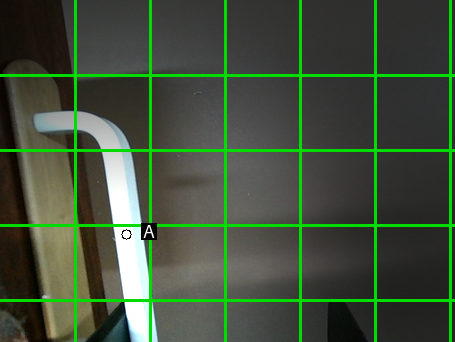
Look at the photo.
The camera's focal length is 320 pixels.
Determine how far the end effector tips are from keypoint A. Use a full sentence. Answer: Keypoint A sits 7.1 centimeters from the gripper's fingertips.
